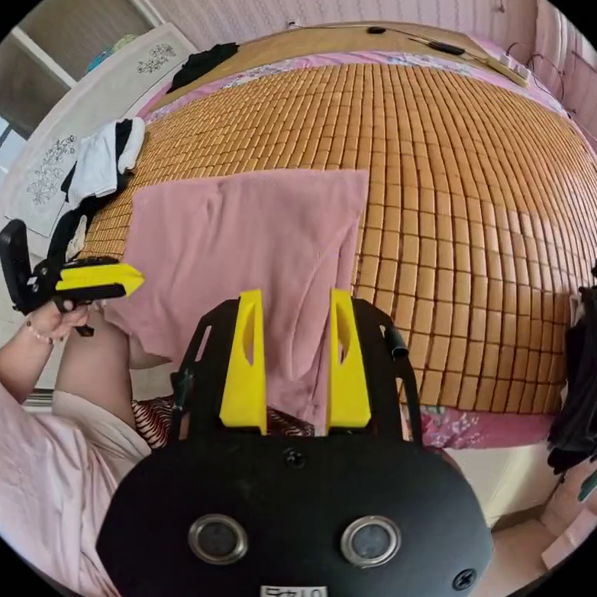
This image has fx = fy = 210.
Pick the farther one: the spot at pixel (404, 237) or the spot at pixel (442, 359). Of the spot at pixel (404, 237) and the spot at pixel (442, 359), the more distant from the viewpoint is the spot at pixel (404, 237).
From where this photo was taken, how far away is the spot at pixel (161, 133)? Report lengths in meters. The spot at pixel (161, 133) lies at roughly 0.608 meters from the camera.
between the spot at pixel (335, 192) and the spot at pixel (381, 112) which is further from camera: Of the spot at pixel (335, 192) and the spot at pixel (381, 112), the camera is farther from the spot at pixel (381, 112).
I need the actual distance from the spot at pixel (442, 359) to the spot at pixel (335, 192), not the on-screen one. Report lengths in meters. The distance of the spot at pixel (442, 359) from the spot at pixel (335, 192) is about 0.240 meters.
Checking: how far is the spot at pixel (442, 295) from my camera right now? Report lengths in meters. By my estimate, the spot at pixel (442, 295) is 0.230 meters from the camera.
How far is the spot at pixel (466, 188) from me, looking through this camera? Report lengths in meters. From where the picture was taken, the spot at pixel (466, 188) is about 0.244 meters away.
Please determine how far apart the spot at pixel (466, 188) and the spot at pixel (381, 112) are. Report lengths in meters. The vector from the spot at pixel (466, 188) to the spot at pixel (381, 112) has a length of 0.250 meters.
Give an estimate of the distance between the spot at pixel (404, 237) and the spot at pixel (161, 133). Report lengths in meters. The segment joining the spot at pixel (404, 237) and the spot at pixel (161, 133) has a length of 0.987 meters.
